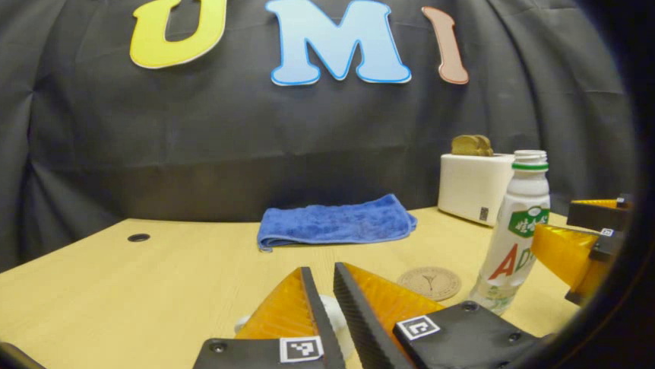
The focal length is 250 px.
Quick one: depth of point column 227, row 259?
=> 40.6 centimeters
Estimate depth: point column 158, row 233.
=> 48.5 centimeters
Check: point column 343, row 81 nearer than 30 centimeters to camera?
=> No
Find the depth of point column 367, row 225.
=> 52.3 centimeters
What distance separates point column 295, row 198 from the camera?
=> 63.5 centimeters
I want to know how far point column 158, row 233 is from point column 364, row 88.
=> 68.4 centimeters
